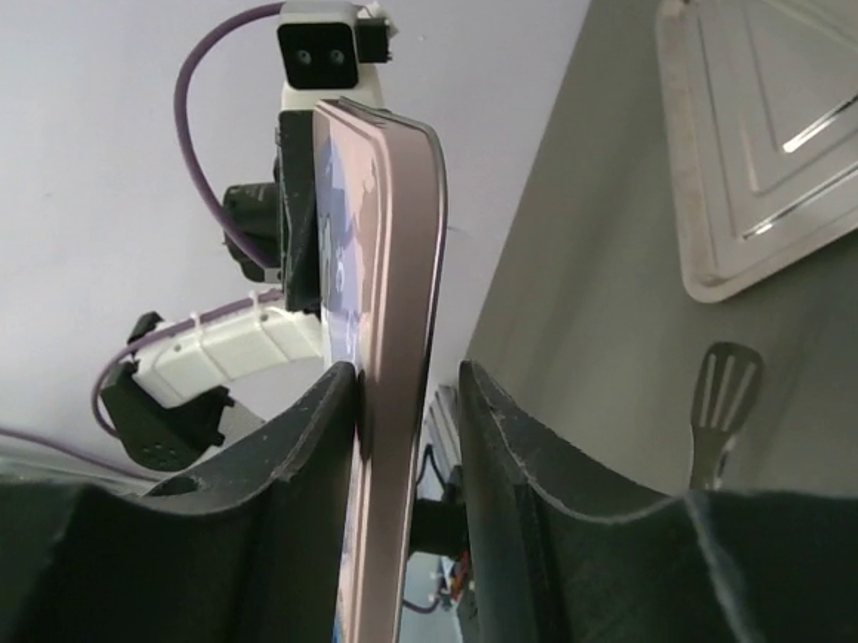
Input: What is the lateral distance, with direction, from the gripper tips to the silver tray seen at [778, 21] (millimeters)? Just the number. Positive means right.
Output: +260
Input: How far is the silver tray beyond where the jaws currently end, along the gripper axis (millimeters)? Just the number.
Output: 331
